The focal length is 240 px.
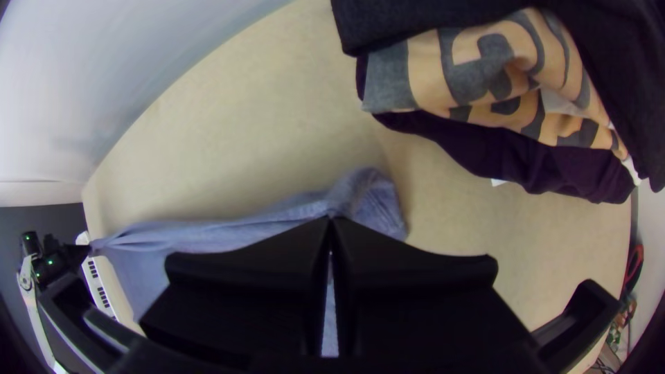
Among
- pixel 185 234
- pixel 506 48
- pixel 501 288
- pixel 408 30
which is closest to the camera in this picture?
pixel 506 48

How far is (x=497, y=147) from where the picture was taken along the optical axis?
137mm

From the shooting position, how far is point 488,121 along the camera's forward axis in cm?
11.9

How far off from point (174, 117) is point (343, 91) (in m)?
0.235

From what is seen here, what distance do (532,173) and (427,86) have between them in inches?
4.38

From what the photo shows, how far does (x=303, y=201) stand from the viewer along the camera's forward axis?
21.4 cm

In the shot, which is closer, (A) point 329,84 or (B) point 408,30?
(B) point 408,30

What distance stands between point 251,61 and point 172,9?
0.689 feet

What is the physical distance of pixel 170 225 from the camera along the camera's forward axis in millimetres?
244

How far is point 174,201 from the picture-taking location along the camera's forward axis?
26.8 centimetres

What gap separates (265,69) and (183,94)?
0.135 m

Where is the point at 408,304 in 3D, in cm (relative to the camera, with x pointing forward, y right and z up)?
(3.7, 1.4, -2.7)

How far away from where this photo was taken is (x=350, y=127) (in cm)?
21.0

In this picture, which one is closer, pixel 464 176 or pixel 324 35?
pixel 464 176

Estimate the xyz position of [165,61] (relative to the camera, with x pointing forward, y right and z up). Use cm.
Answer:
(36.1, -33.7, 19.4)

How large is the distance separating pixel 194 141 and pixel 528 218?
0.377m

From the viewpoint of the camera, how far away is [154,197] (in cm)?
28.2

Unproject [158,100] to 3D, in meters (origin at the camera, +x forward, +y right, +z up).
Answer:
(0.286, -0.269, 0.090)

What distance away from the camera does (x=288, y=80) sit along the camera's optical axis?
22.7 centimetres

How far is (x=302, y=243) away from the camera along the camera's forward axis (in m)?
0.064

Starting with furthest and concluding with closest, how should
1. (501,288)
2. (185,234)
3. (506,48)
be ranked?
(185,234) → (501,288) → (506,48)

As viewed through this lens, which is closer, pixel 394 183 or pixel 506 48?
pixel 506 48

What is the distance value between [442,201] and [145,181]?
40.4 centimetres
